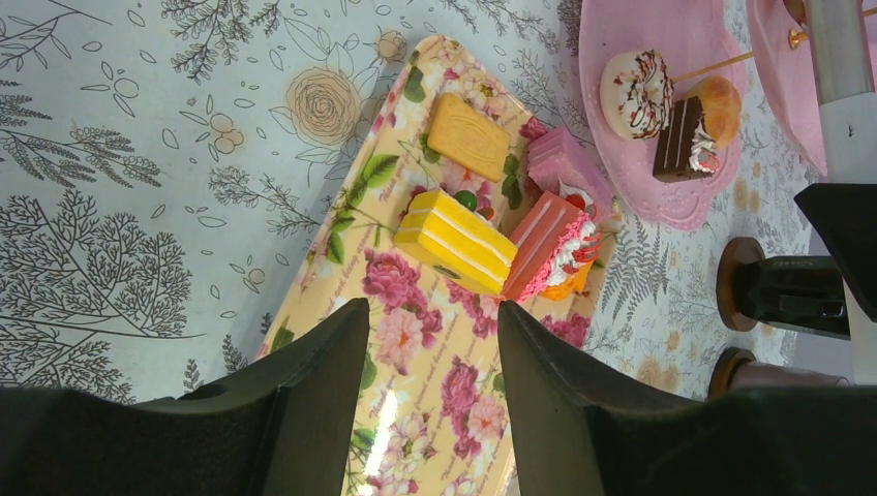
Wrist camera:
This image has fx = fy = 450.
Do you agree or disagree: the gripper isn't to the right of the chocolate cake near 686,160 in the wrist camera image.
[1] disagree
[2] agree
[2]
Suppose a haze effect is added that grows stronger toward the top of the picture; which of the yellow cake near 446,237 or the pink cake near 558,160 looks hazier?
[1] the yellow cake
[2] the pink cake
[2]
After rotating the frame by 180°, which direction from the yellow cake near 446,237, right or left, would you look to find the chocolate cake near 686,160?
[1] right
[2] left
[2]
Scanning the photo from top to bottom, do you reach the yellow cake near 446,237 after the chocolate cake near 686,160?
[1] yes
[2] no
[1]
